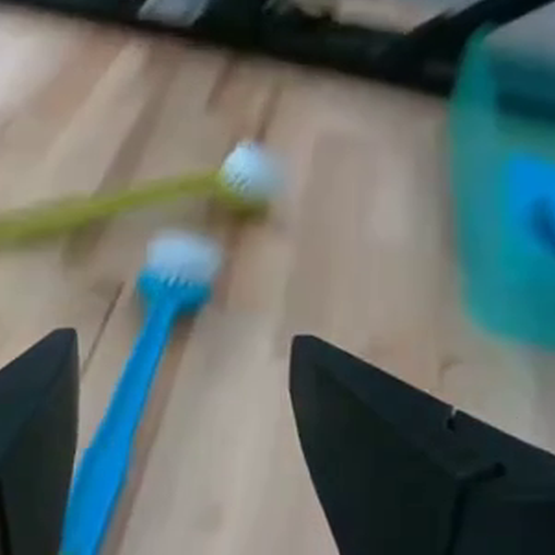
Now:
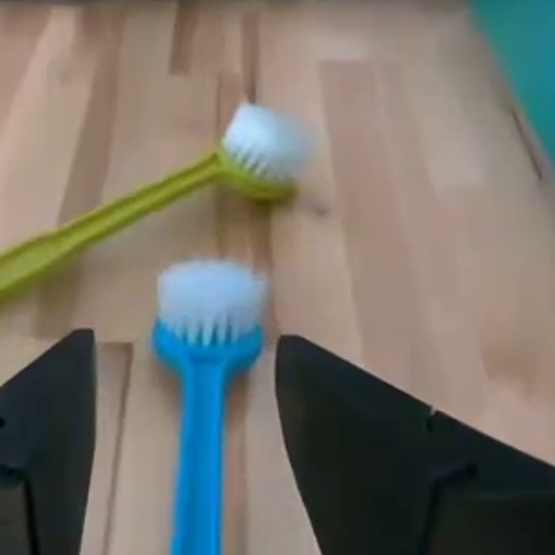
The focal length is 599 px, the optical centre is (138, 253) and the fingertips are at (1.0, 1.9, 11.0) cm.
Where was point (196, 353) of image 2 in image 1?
[162, 290]
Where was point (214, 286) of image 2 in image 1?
[185, 252]
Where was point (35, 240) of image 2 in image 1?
[75, 204]
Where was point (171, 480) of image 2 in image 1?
[125, 369]
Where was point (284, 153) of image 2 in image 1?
[263, 182]
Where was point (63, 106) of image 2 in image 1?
[118, 115]
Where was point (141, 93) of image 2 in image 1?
[178, 119]
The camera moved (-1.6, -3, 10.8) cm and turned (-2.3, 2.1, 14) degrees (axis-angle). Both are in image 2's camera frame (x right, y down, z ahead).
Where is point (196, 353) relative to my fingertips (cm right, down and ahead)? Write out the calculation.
Same point in image 1: (162, 290)
Lens distortion: small
Without the rotation = (162, 290) rotated by (2.3, -2.1, -14) degrees = (146, 262)
Parallax in y = 262 - 353 = -91 px
Pixels from centre = 262 - 253 = 9 px
Depth = (focal length × move down - pixels from centre × move ahead) / parallax = (599 × (-3) - 9 × 10.8) / (-91) = (-1797 - 97.2) / (-91) = -1894.2 / (-91) = 20.8 cm
Right of the camera = (x - centre x) × depth / focal length = (196 - 138) × 20.8 / 599 = 2.0 cm
Down from the camera = (y - centre y) × depth / focal length = (353 - 253) × 20.8 / 599 = 3.5 cm
Offset = (right, down, depth) - fingertips = (2.0, 3.5, 20.8) - (1.0, 1.9, 11.0) = (1.0, 1.6, 9.8) cm
If I closed now, would that point be between the fingertips? no
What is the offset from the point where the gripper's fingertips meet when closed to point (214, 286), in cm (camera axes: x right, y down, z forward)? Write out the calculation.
Same point in image 1: (185, 252)
Lens distortion: small
Without the rotation = (185, 252) rotated by (2.3, -2.1, -14) degrees = (159, 220)
Parallax in y = 220 - 286 = -66 px
Pixels from centre = 220 - 253 = -33 px
Depth = (focal length × move down - pixels from centre × move ahead) / parallax = (599 × (-3) - (-33) × 10.8) / (-66) = (-1797 - (-356.4)) / (-66) = -1440.6 / (-66) = 21.8 cm
Right of the camera = (x - centre x) × depth / focal length = (214 - 138) × 21.8 / 599 = 2.8 cm
Down from the camera = (y - centre y) × depth / focal length = (286 - 253) × 21.8 / 599 = 1.2 cm
Offset = (right, down, depth) - fingertips = (2.8, 1.2, 21.8) - (1.0, 1.9, 11.0) = (1.8, -0.7, 10.8) cm
If I closed now, would that point be between the fingertips? no
